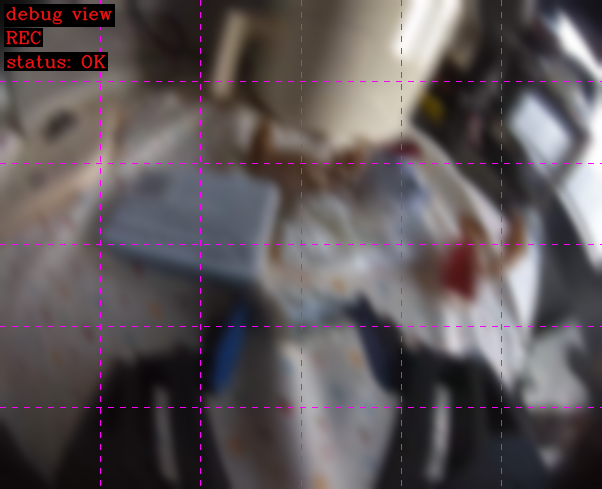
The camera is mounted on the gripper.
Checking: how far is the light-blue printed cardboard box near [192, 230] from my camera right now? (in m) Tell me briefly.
Approximately 0.112 m.
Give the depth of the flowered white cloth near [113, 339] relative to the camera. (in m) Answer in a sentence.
I'd say 0.091 m.
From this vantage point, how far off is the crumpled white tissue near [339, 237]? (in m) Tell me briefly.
0.143 m.
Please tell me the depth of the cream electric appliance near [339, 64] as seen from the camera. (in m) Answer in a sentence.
Its depth is about 0.166 m.
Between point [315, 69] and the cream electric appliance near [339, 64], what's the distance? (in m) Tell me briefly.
Close to 0.024 m.
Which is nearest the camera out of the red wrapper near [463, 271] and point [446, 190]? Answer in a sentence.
It looks like the red wrapper near [463, 271] is nearer.
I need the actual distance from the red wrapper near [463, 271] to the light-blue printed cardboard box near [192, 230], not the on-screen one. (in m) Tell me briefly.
Best guess: 0.195 m.
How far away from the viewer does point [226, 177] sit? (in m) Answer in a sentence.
It's 0.134 m away.
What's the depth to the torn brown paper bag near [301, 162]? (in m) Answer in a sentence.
It's roughly 0.156 m from the lens.
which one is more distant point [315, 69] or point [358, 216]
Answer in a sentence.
The farther one is point [315, 69].
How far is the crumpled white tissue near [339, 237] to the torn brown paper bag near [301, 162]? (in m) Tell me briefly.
About 0.059 m apart.
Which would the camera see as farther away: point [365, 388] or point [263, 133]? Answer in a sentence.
Point [263, 133] sits farther back.
